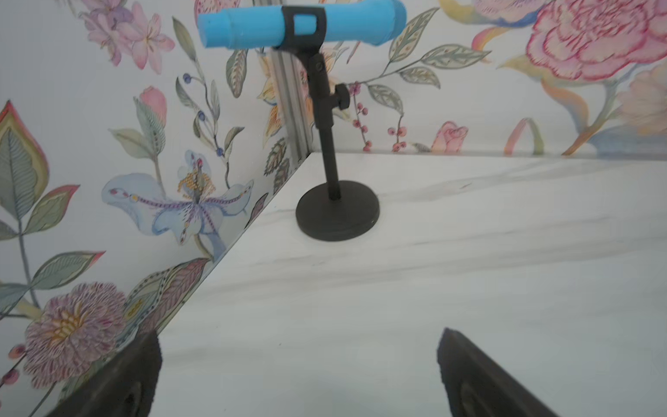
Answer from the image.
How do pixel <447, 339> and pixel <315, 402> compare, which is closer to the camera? pixel <447, 339>
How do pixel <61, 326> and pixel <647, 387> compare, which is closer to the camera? pixel <647, 387>
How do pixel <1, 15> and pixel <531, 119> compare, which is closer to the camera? pixel <1, 15>
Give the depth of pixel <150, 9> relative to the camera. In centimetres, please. 29.0 centimeters
